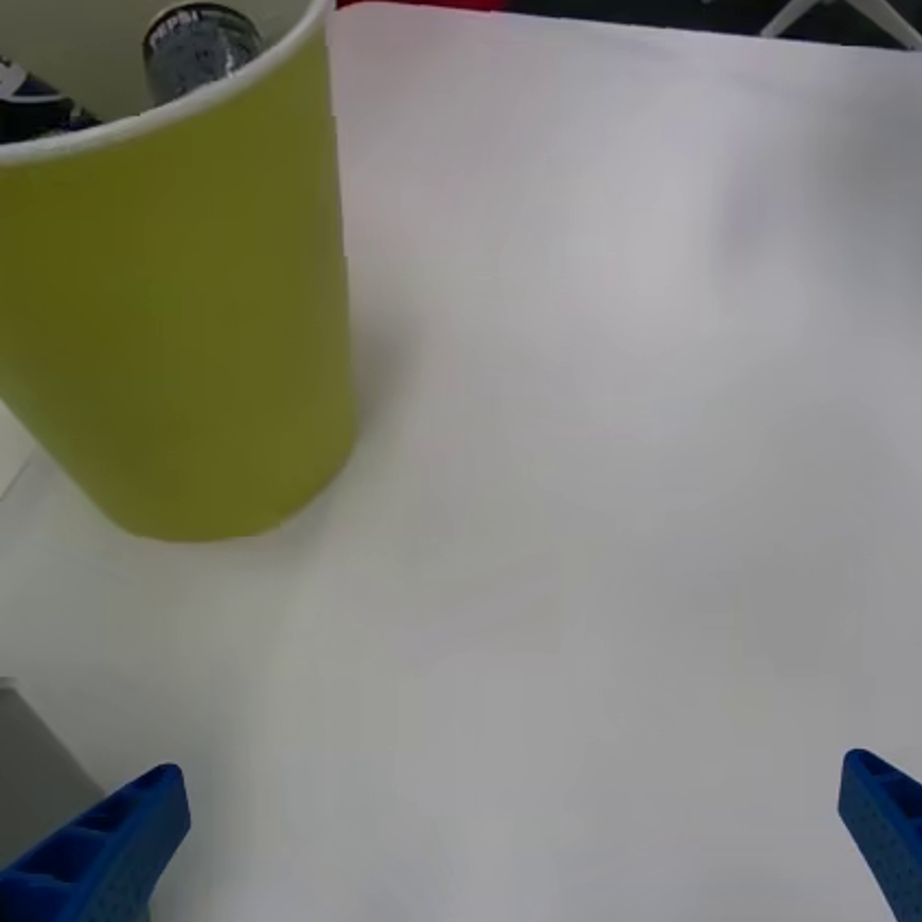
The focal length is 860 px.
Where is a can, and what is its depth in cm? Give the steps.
Pixel: (185, 47)
Opposite edges: (146, 65), (248, 19)
Size in the image = sqrt((248 - 146)**2 + (65 - 19)**2) = 112 px
Actual size ~ 4.6 cm
Depth = focal length * actual size / size in the image = 860 * 4.6 / 112 = 35.3 cm
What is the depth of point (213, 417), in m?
0.365
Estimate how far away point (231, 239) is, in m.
0.301
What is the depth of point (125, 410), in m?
0.346
